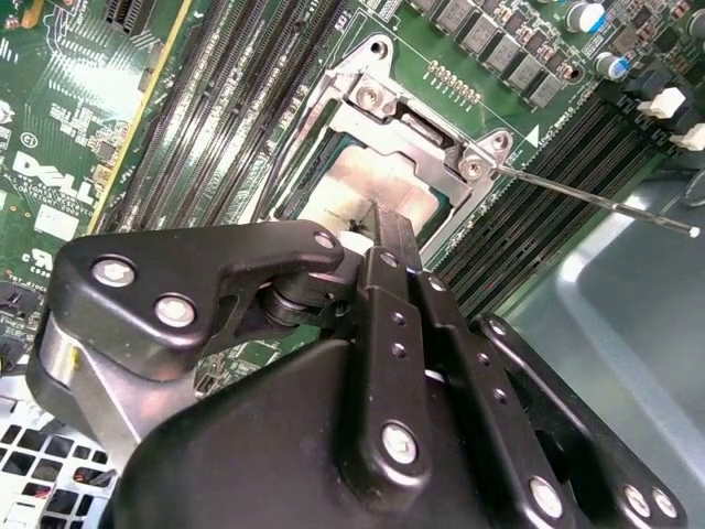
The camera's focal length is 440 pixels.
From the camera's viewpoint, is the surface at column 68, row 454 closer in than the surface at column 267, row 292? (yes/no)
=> No.
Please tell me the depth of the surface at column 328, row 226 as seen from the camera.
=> It's 164 mm away.
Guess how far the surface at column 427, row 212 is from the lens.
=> About 165 mm from the camera.
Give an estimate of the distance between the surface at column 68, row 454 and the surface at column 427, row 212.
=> Around 228 mm, point to point.
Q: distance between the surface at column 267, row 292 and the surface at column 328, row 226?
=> It comes to 60 mm.
